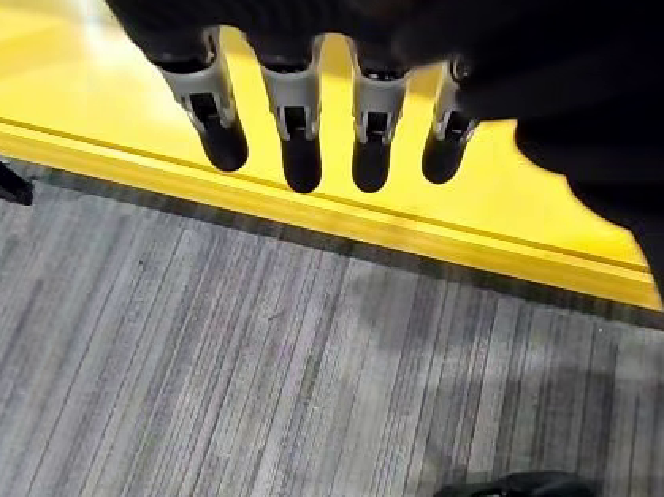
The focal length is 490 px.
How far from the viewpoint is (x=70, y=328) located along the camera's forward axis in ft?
2.073

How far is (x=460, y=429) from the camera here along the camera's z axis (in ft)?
1.801

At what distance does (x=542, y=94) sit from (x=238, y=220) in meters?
0.613

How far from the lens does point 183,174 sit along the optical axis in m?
0.444

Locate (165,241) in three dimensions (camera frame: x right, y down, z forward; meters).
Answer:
(-0.217, -0.008, 0.663)

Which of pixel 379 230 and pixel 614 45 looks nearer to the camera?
pixel 614 45

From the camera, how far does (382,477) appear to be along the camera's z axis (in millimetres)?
538

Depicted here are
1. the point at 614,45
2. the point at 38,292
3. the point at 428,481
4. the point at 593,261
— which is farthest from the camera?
the point at 38,292

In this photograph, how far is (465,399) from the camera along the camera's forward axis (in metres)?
0.560

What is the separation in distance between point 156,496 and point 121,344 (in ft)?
0.614

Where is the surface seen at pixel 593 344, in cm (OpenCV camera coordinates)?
(31.0, 11.4, 56.9)

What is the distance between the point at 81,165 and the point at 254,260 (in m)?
0.231

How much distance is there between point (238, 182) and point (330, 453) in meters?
0.324

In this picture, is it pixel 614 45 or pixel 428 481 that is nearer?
pixel 614 45

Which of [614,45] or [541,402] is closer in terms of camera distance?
[614,45]

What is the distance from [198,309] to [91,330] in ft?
0.449

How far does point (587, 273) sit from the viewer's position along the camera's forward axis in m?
0.398

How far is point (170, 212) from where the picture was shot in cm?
67.7

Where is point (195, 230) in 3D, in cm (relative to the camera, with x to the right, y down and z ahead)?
(-17.9, -2.2, 66.5)

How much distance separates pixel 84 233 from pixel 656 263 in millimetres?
702

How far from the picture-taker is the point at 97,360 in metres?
0.615

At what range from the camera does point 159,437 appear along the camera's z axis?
0.575 metres

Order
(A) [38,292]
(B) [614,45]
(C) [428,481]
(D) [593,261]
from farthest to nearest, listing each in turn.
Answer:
(A) [38,292] > (C) [428,481] > (D) [593,261] > (B) [614,45]
